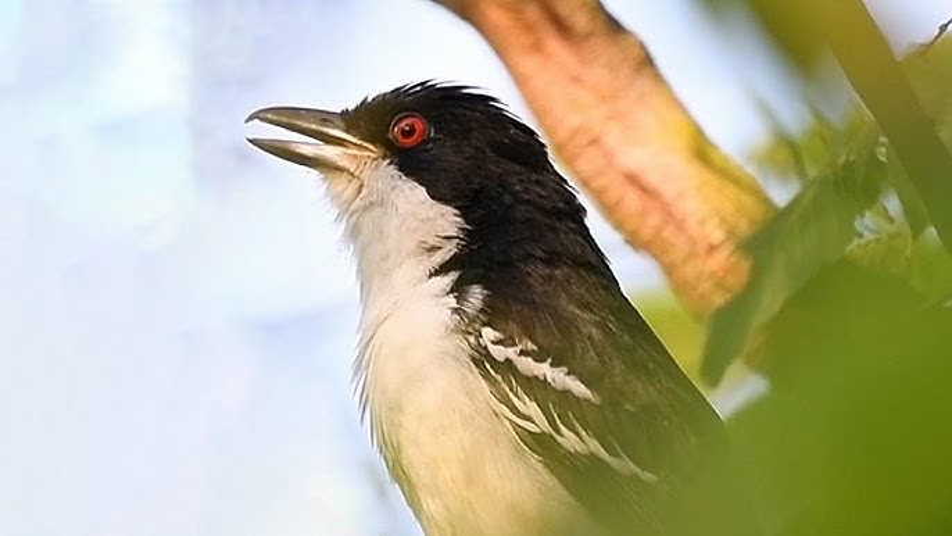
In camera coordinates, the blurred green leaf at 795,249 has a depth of 465 millimeters.
